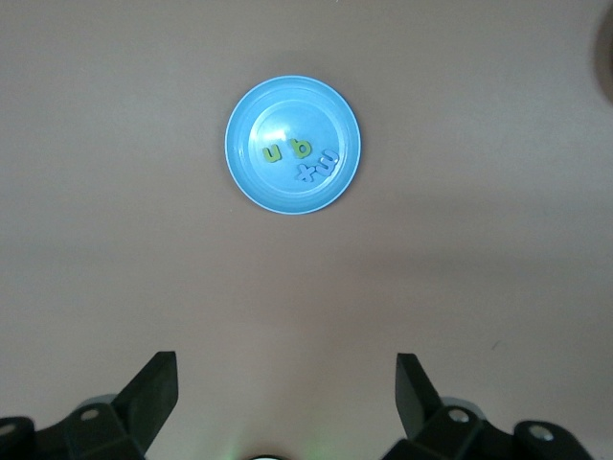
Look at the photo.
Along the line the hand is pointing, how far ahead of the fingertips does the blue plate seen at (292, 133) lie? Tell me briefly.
Estimated 0.409 metres.

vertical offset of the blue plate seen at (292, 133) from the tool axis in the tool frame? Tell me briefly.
Roughly 0.177 metres up.

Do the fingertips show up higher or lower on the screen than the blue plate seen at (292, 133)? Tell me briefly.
The fingertips are lower in the photo.

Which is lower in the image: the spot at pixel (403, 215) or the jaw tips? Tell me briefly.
The jaw tips are lower in the image.

